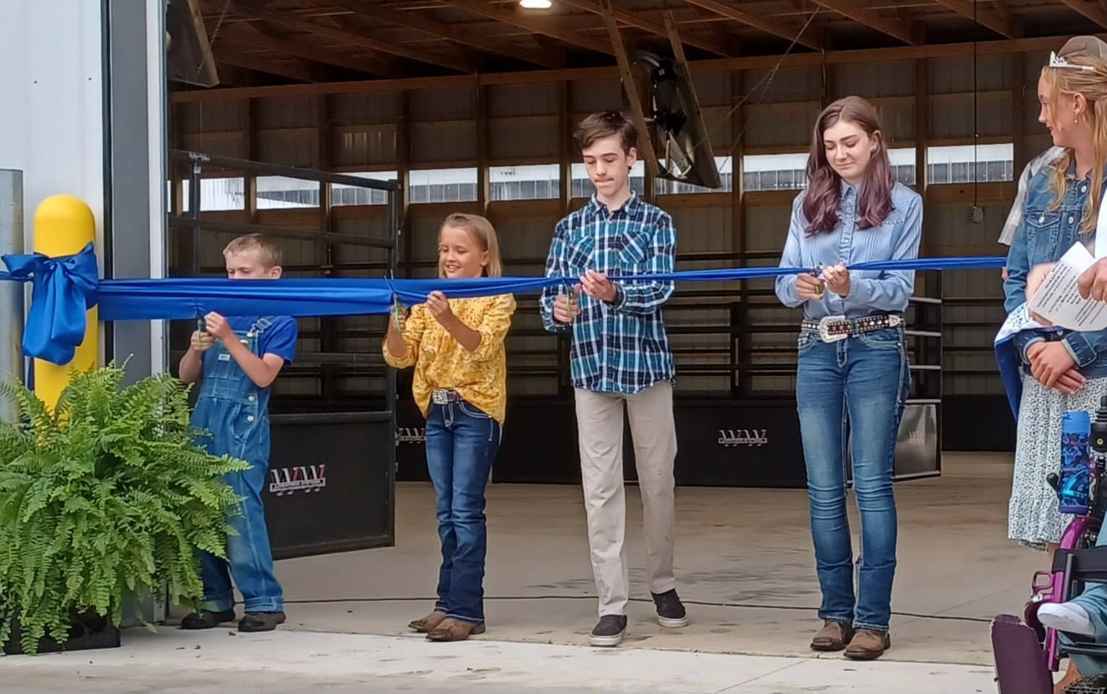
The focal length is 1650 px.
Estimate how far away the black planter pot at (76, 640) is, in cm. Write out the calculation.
Edges: (5, 642), (120, 634)
True size ≈ 32.3 cm
Apparent size = √((120 - 5)² + (642 - 634)²) = 115 px
Distance from the camera = focal length × true size / apparent size = 1650 × 32.3 / 115 = 463.4 cm
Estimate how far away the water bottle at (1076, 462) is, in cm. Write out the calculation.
Edges: (1076, 410), (1073, 515)
True size ≈ 19.4 cm
Apparent size = √((1076 - 1073)² + (515 - 410)²) = 105 px
Distance from the camera = focal length × true size / apparent size = 1650 × 19.4 / 105 = 304.9 cm
